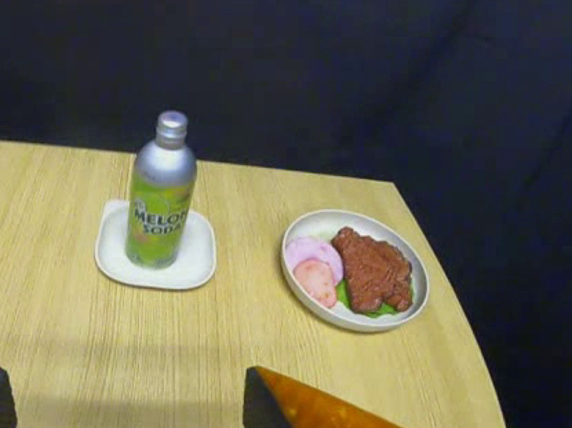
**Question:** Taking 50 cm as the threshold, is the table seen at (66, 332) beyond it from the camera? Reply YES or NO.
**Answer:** NO

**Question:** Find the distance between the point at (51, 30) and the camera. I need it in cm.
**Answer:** 56

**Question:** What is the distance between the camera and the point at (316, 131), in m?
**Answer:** 0.76

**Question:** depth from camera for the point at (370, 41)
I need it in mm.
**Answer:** 655

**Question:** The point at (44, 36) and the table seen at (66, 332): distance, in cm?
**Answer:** 51

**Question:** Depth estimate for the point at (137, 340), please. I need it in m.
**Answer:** 0.40

